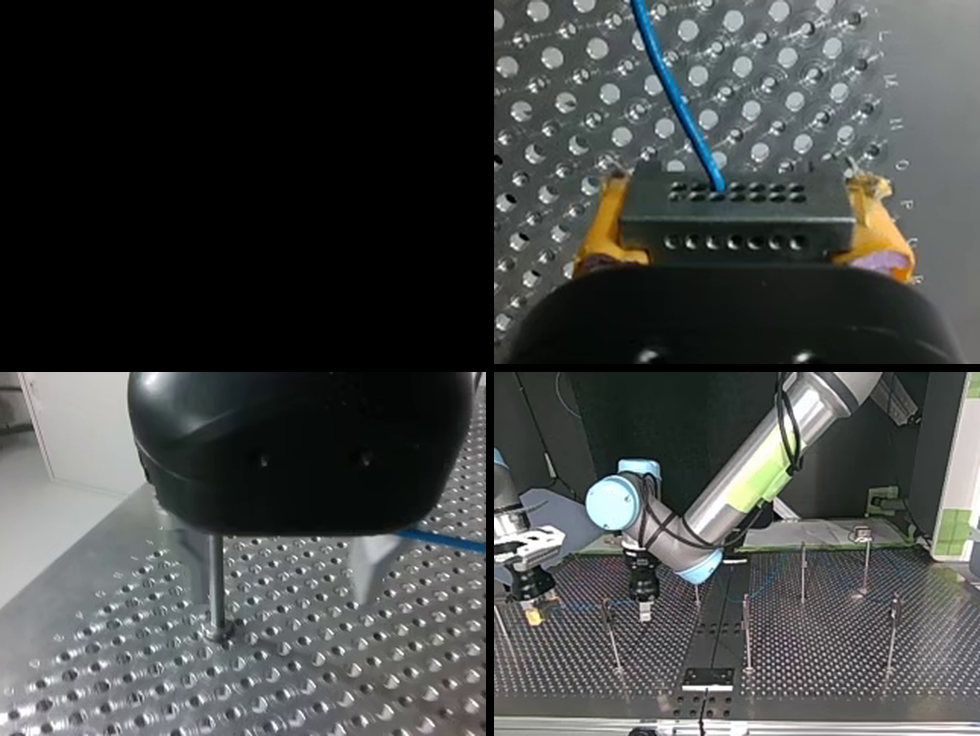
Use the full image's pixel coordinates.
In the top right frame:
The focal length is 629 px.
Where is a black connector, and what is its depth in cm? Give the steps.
Pixel: (734, 222)
Opposite edges: (620, 212), (855, 223)
Span in the image = sqrt((855 - 620)^2 + (223 - 212)^2) = 235 px
True span ≈ 4.1 cm
Depth = focal length * true span / span in the image = 629 * 4.1 / 235 = 11.0 cm
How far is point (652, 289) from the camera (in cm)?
8.4
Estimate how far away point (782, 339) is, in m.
0.08
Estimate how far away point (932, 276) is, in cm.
34.0
